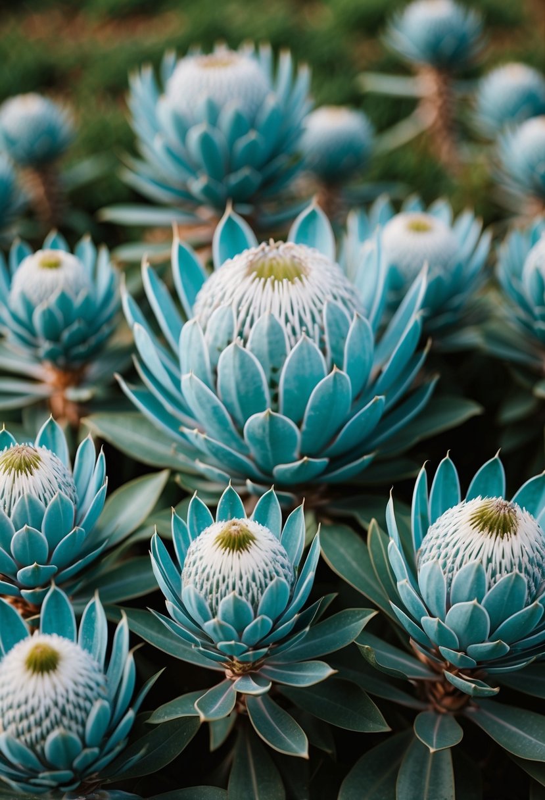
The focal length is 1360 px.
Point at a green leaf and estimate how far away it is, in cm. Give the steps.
Location: (338, 704)
Endpoints: (280, 687), (385, 721)
Size in pixels = √((385 - 280)² + (721 - 687)²) = 110 px
Physical size ≈ 4.7 cm
Distance from the camera = focal length × physical size / size in pixels = 1360 × 4.7 / 110 = 58.1 cm
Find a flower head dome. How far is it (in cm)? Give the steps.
Location: (278, 289)
Endpoints: (200, 291), (355, 289)
Size in pixels = √((355 - 200)² + (291 - 289)²) = 155 px
Physical size ≈ 7.1 cm
Distance from the camera = focal length × physical size / size in pixels = 1360 × 7.1 / 155 = 62.3 cm
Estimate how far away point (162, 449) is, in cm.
67.2
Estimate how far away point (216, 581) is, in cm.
53.9
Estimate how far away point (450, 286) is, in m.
0.717
